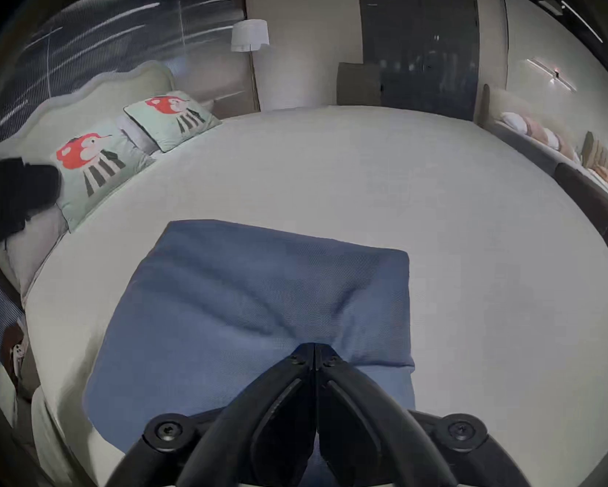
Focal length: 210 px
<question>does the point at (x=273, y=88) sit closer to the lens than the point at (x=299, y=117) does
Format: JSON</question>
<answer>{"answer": false}</answer>
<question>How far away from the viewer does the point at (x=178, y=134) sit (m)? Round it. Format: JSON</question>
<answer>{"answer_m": 0.79}</answer>
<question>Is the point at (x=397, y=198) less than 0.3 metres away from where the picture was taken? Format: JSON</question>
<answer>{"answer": true}</answer>
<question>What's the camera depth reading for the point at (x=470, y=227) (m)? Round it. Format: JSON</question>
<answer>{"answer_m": 0.18}</answer>
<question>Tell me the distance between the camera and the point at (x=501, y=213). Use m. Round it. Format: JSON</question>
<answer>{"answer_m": 0.20}</answer>
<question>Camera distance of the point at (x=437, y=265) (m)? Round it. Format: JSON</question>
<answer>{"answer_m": 0.16}</answer>
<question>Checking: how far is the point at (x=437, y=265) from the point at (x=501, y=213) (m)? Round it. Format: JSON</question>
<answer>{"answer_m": 0.17}</answer>
